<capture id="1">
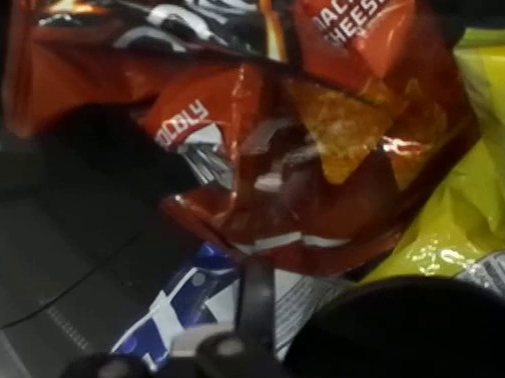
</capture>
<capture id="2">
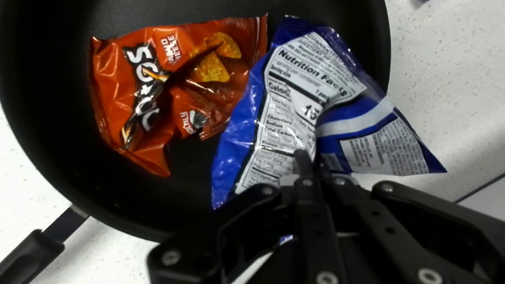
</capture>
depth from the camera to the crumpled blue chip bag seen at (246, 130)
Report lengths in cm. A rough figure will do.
16 centimetres

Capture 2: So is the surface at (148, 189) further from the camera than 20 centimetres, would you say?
Yes

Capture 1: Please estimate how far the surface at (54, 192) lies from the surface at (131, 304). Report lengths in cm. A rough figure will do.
5 centimetres

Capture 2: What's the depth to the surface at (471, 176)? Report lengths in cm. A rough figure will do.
38 centimetres

